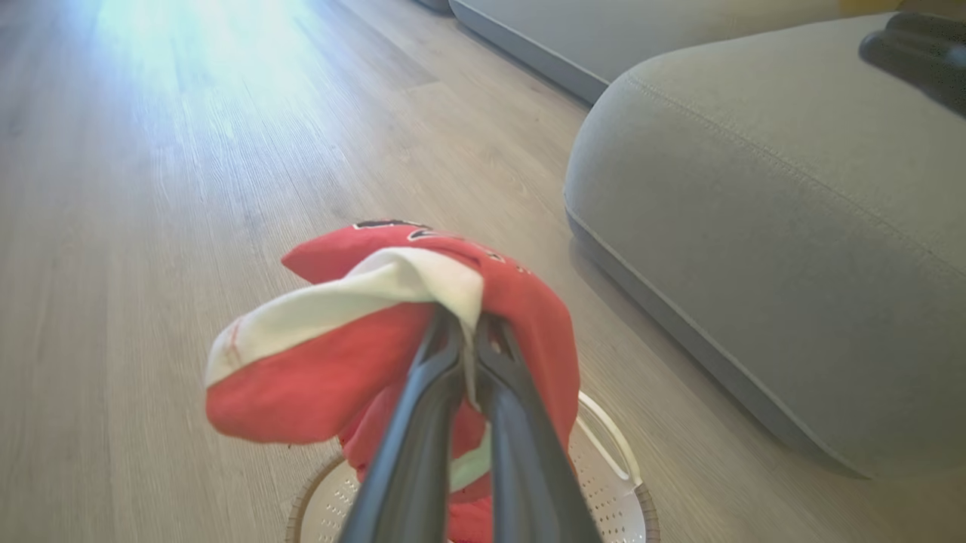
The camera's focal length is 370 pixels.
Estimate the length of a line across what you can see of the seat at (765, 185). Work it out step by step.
Actual span: about 53.2 cm
Edge pixels: (765, 33), (765, 427)
Apparent span = 427 - 33 = 394 px
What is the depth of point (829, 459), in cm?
39.7
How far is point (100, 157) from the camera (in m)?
0.866
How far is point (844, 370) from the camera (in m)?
0.345
